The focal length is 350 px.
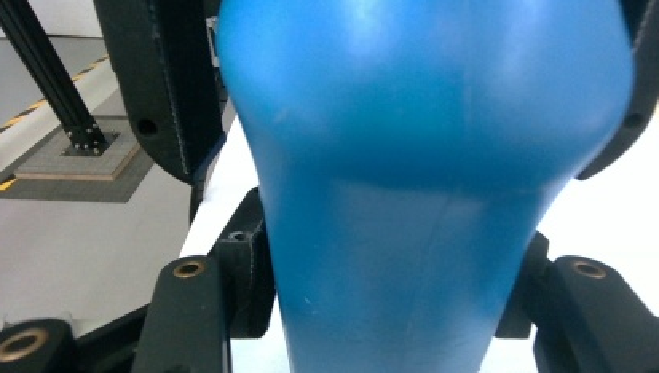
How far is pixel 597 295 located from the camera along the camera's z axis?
0.061 meters

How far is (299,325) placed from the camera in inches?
2.93

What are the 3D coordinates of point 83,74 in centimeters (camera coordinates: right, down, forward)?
(-152.3, -69.9, 215.3)

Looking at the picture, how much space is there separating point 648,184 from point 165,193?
4.525 feet

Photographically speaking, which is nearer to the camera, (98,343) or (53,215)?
(98,343)

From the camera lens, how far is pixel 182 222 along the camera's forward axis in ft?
4.000

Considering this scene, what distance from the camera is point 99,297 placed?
3.284 feet

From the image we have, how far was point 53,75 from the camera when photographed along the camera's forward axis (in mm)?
1294

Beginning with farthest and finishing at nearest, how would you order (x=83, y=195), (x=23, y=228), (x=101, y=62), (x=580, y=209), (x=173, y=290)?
(x=101, y=62) > (x=83, y=195) > (x=23, y=228) > (x=580, y=209) > (x=173, y=290)

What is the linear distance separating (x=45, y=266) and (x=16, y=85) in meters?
1.621

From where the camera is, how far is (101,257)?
111.1 cm

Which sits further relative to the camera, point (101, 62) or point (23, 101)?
point (101, 62)

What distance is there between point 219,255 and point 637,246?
32.4cm

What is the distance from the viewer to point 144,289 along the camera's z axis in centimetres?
101.7

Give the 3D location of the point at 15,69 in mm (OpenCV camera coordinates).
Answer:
(-2028, -758, 2252)

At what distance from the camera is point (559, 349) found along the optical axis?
2.50 inches

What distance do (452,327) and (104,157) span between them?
175.3 cm

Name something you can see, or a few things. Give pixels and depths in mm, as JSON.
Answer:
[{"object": "blue wall", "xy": [410, 236], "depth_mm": 50}]
